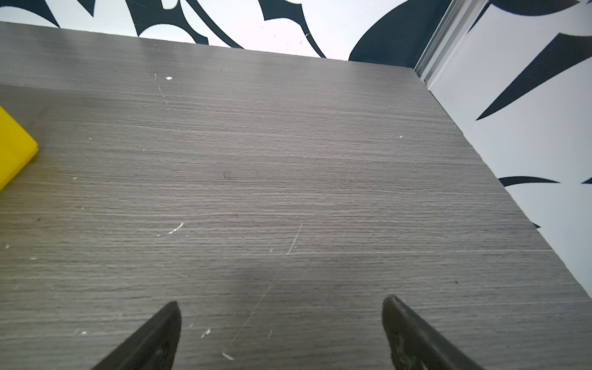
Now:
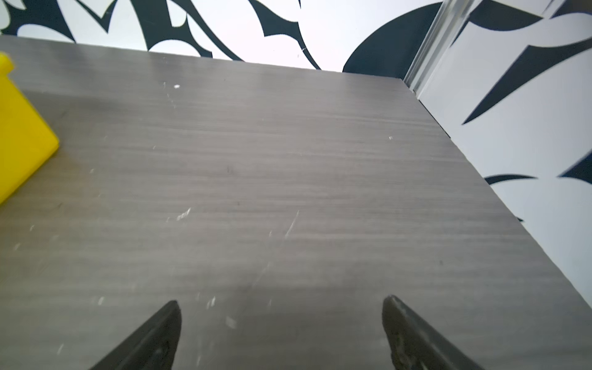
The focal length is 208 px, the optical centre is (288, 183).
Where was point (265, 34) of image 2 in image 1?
[266, 18]
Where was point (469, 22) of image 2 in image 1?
[491, 5]
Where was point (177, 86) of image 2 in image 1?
[169, 78]
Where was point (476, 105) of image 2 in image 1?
[494, 99]
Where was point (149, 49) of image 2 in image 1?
[139, 35]
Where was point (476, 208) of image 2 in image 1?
[492, 216]
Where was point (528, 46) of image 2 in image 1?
[559, 34]
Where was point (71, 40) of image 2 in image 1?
[54, 24]
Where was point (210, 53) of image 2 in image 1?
[206, 39]
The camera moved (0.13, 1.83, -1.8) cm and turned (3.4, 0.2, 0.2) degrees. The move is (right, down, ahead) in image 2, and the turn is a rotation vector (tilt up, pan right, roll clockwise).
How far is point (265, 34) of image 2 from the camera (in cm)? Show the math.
Match in image 1: (266, 18)
Lens distortion: small, but non-square pixels can throw off triangulation
Depth by eye ≈ 38.6 cm
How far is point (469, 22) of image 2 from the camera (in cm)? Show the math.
Match in image 1: (491, 5)
Lens distortion: small, but non-square pixels can throw off triangulation
Depth by eye ≈ 33.8 cm
